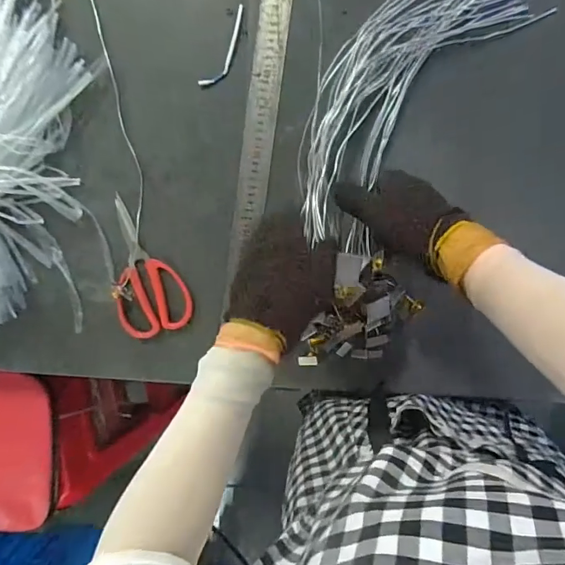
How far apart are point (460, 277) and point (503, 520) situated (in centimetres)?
20.9

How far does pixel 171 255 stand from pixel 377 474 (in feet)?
1.321

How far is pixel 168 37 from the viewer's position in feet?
1.790

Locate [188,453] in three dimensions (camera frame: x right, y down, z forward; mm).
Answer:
(-73, 133, 346)

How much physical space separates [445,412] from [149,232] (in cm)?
42.8

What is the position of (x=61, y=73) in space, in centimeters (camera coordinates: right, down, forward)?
(-26.8, -25.3, 53.7)

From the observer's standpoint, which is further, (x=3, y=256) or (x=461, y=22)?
(x=3, y=256)

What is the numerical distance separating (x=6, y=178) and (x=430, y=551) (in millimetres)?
577

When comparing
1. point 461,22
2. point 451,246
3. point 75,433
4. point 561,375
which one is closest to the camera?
point 561,375

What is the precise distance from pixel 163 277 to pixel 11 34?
32.9 centimetres

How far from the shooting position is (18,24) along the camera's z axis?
516 mm

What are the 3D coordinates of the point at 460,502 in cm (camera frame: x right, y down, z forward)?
(8.9, 11.0, 22.0)

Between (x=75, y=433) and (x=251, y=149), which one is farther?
(x=75, y=433)

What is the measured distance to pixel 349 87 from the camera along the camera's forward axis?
0.491 meters

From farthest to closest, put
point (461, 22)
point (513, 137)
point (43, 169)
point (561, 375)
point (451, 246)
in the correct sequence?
point (513, 137), point (43, 169), point (461, 22), point (451, 246), point (561, 375)

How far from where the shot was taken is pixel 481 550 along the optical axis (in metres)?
0.198

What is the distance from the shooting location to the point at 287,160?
21.81 inches

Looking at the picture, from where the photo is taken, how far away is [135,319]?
1.951 ft

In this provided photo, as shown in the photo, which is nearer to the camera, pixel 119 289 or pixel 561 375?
pixel 561 375

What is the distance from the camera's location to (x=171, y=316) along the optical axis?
59.4cm

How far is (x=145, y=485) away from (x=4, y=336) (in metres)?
0.413

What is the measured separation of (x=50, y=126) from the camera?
54.7 centimetres

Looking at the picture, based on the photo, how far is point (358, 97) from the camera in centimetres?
49.8
